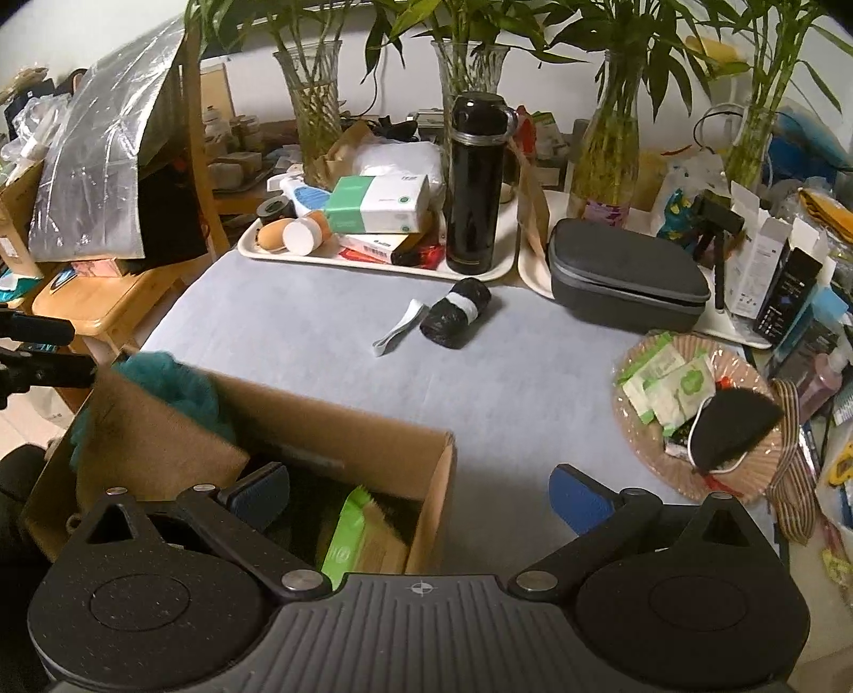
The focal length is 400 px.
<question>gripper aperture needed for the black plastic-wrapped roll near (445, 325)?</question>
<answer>~4.4 cm</answer>
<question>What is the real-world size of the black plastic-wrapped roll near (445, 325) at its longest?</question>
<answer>~9.2 cm</answer>
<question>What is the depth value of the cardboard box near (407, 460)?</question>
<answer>~22.0 cm</answer>
